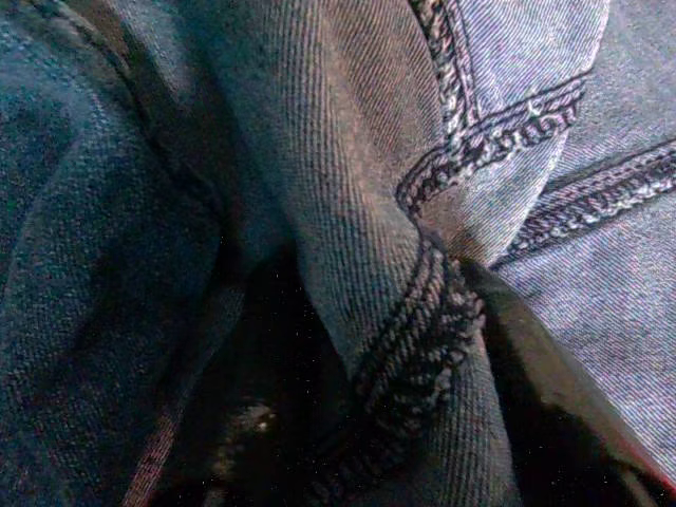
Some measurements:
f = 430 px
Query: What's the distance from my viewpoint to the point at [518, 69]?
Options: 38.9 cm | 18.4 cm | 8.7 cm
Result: 8.7 cm
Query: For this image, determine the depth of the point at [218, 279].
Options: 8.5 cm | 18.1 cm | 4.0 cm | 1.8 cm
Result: 8.5 cm
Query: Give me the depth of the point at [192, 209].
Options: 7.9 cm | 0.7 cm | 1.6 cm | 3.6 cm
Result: 7.9 cm
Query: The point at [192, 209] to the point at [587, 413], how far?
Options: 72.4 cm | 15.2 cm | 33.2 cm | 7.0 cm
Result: 7.0 cm
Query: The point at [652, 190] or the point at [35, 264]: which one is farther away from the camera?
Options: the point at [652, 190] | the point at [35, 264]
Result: the point at [652, 190]
